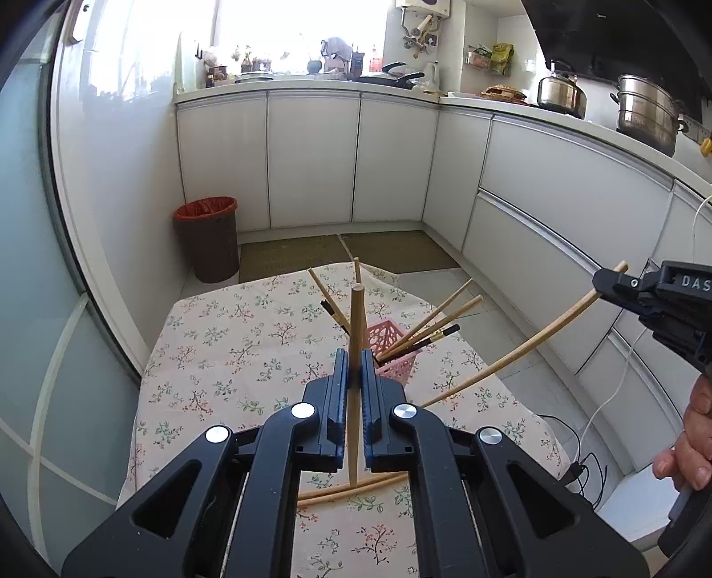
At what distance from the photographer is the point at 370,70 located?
4.379 ft

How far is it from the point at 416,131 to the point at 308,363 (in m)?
1.200

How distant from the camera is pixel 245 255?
1204 mm

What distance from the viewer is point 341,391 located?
0.283 ft

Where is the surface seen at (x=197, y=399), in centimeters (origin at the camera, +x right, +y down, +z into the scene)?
(-25.3, 17.5, 36.0)

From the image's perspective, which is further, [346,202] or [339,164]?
[346,202]

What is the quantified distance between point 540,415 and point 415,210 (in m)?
1.176

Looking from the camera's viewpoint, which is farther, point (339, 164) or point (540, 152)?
point (339, 164)

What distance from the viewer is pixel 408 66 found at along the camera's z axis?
1.334 m

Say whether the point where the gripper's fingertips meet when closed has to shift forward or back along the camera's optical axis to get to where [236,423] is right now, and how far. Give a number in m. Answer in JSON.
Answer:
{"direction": "forward", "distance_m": 0.212}

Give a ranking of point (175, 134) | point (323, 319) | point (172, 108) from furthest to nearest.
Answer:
point (175, 134) > point (172, 108) > point (323, 319)

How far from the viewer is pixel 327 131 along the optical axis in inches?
41.50

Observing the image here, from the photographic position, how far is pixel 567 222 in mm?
621

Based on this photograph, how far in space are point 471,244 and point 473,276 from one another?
15.4cm

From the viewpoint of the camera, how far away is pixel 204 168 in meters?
0.982

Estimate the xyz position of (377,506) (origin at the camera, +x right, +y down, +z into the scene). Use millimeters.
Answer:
(26, 271, 265)

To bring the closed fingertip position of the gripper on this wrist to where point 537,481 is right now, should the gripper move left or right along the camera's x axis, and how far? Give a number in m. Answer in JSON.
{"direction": "right", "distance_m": 0.042}

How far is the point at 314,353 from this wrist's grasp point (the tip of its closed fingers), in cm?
35.3

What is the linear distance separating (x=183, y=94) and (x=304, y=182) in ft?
2.340

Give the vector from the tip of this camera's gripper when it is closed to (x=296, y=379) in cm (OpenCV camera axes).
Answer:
(-9.7, 11.0, 29.0)

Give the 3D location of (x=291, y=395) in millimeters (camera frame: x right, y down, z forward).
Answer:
(-100, 162, 396)

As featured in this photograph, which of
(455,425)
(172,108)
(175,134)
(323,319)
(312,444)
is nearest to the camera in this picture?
(312,444)

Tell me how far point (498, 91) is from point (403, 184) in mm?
779

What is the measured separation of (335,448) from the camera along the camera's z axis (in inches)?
2.45

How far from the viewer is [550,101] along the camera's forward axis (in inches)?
26.82

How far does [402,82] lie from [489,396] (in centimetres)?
135.7
